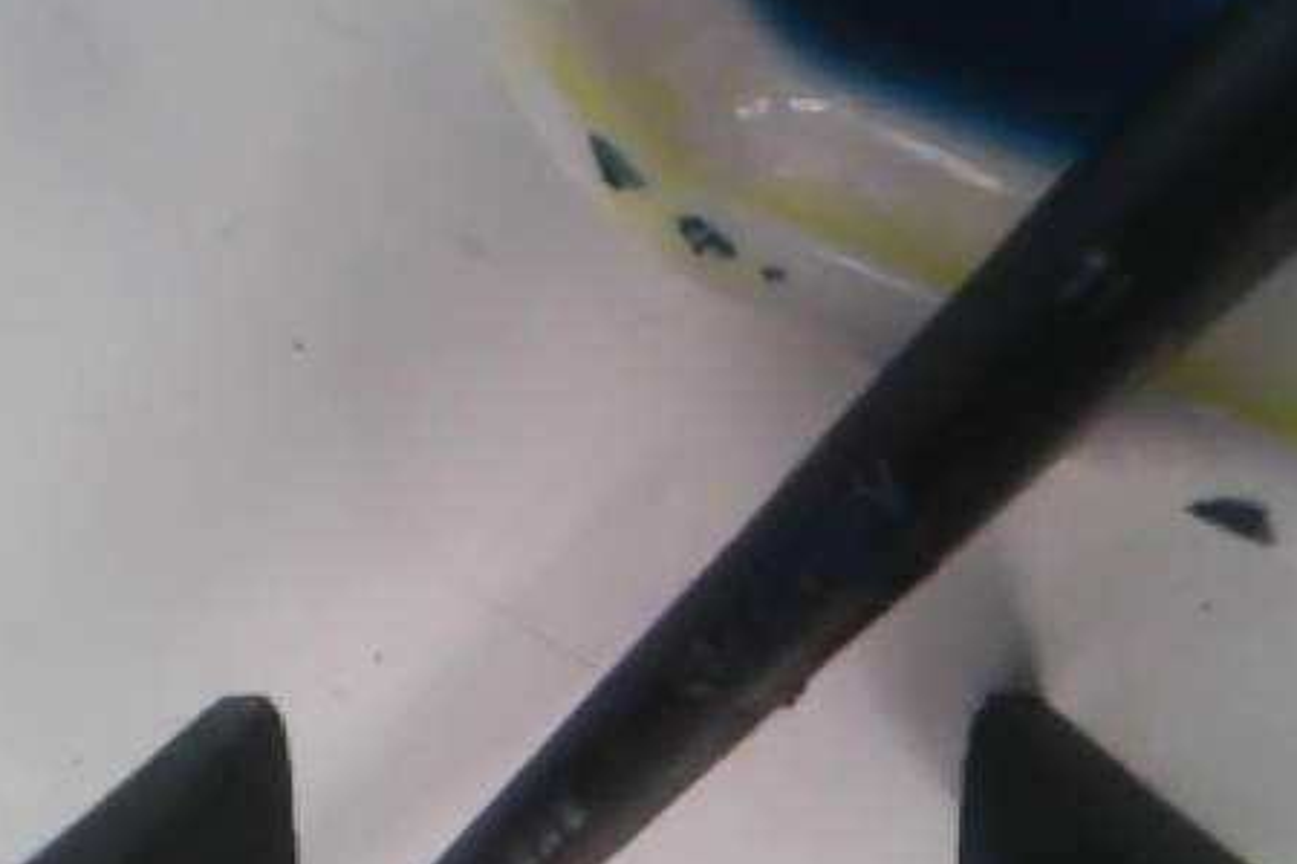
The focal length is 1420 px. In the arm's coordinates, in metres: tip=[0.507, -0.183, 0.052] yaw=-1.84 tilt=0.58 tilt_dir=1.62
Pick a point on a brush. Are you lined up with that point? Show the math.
Brush: at (963, 408)
Spot straight below the gripper: (631, 796)
Offset right in the picture ≈ 0.023 m
Offset up in the picture ≈ 0.043 m
Picture right, in the arm's axes = (cos(yaw), sin(yaw)) = (cos(-1.84), sin(-1.84)) = (-0.266, -0.964)
Picture up, in the arm's axes = (-sin(yaw), cos(yaw)) = (0.964, -0.266)
Move = offset right · picture right + offset up · picture up = 0.023 · (-0.266, -0.964) + 0.043 · (0.964, -0.266) = (0.035, -0.034) m
Target = tip + move = (0.507, -0.183) + (0.035, -0.034) = (0.542, -0.217) m
Distance to move = √(0.035² + (-0.034)²) = 0.049 m
Lined up (within 0.02 m)? 0.049 ≥ 0.02, so no
